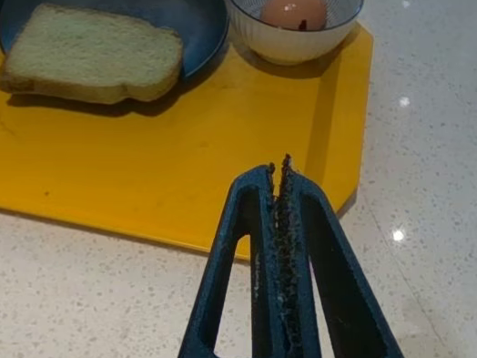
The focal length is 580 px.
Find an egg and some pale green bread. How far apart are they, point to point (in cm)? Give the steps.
Egg: at (293, 9), depth ~ 49.1 cm
Pale green bread: at (91, 55), depth ~ 46.4 cm
Offset in the image plane ~ 17.2 cm
Depth offset = 49.1 - 46.4 = 2.7 cm
Total distance = sqrt(offset in the image plane**2 + depth offset**2) = sqrt(17.2**2 + 2.7**2) = 17.4 cm
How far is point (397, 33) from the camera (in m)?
0.546
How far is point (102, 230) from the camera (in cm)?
39.8
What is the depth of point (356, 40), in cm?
48.5
